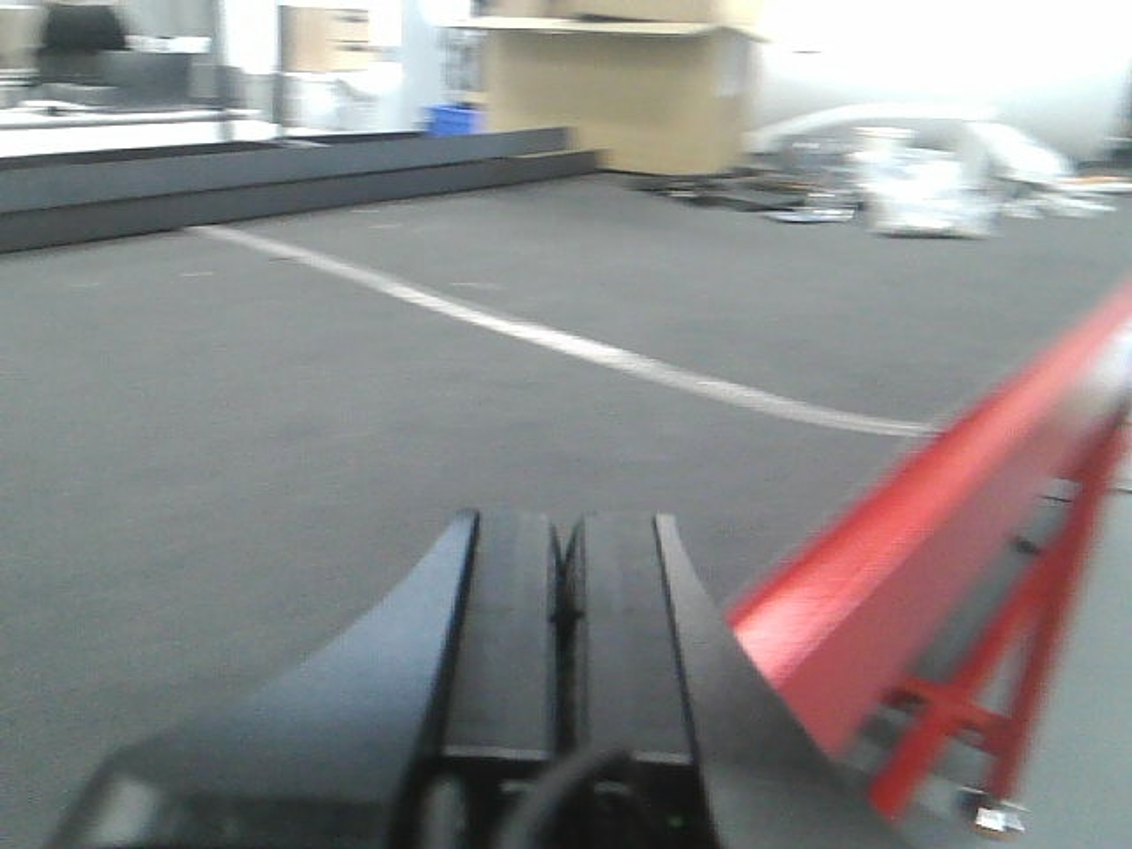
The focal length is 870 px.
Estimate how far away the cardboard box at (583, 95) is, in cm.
149.3
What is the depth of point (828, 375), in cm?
59.3
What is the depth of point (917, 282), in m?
0.806
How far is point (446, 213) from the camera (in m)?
1.007
